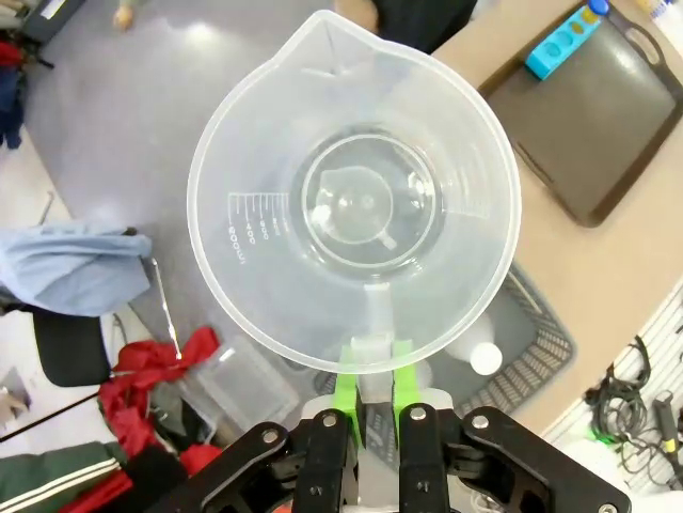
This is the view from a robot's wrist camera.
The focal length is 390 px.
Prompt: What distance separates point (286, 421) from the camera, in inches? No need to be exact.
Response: 60 in

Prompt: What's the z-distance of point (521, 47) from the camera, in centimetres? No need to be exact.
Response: 54 cm

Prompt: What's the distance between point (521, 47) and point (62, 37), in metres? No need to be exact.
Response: 2.57 m

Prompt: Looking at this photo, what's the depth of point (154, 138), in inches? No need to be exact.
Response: 63 in

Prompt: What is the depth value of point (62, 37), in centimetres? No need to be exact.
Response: 166 cm

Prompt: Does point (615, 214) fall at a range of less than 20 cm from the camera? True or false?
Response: false

